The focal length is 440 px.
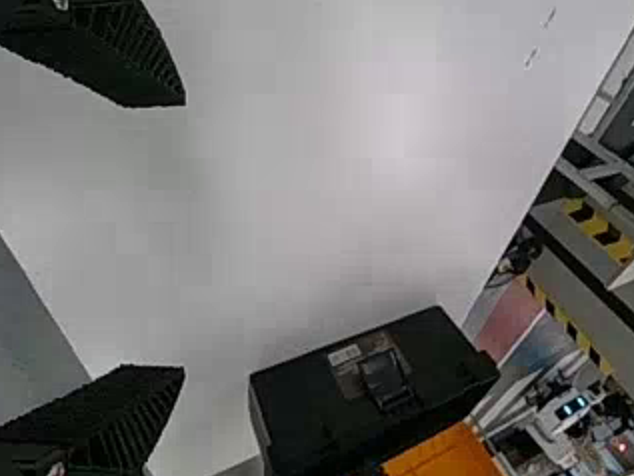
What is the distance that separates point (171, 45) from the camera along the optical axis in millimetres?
267

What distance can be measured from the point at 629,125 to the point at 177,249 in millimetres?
2505

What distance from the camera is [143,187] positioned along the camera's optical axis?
0.329 m

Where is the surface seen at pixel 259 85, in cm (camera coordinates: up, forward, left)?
(10.8, 30.9, 4.0)

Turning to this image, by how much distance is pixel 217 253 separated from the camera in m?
0.412

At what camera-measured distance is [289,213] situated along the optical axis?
41.4 cm

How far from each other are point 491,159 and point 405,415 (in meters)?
0.347

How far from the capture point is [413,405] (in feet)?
1.900

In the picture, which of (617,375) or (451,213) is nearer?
(451,213)

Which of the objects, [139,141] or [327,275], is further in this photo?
[327,275]

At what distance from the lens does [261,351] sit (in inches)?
22.51

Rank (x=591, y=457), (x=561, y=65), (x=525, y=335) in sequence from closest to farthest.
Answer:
(x=561, y=65) < (x=525, y=335) < (x=591, y=457)

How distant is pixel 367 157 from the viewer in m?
0.405

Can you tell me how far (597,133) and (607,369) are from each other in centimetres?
151.5

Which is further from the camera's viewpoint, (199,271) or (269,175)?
(199,271)

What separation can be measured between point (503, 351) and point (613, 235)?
2391 mm

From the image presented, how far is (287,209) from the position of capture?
0.409 meters

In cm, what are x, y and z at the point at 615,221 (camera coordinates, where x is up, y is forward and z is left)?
(9.4, 228.2, -165.5)

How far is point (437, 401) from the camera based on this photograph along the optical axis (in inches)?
22.79

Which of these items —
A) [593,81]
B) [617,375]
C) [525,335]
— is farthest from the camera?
[525,335]

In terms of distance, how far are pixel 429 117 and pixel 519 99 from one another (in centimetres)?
11.5

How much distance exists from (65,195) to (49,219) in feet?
0.078

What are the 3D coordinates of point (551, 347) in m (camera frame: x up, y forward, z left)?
(-1.363, 5.193, -2.917)
